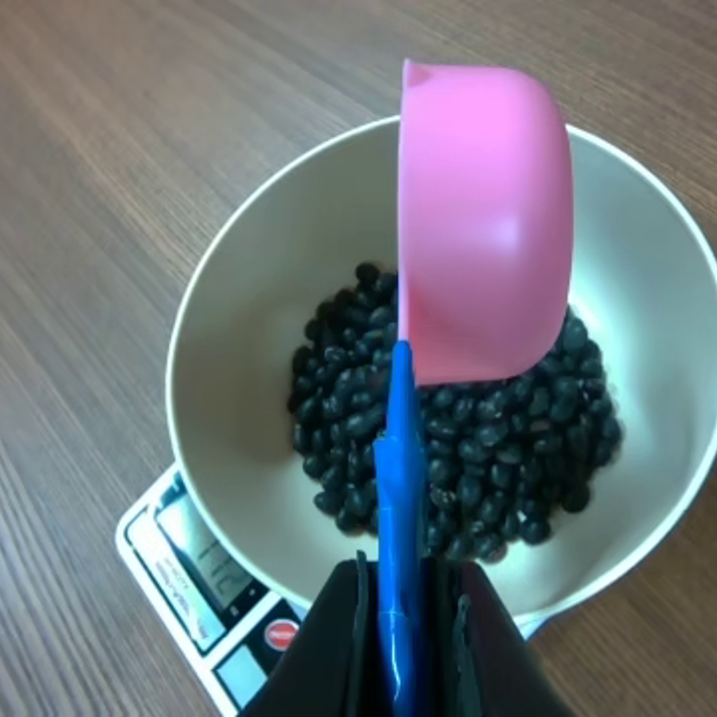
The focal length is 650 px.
[request] Edge to edge, how wide is the pink scoop?
Options: 3.5 centimeters | 1.6 centimeters | 7.4 centimeters
[reply] 3.5 centimeters
[request] Looking at this picture, how long is the pink scoop?
Options: 6.5 centimeters | 3.4 centimeters
[reply] 6.5 centimeters
[request] Give the depth of the pink scoop relative to the camera.
Options: 6.5 centimeters | 12.5 centimeters
[reply] 12.5 centimeters
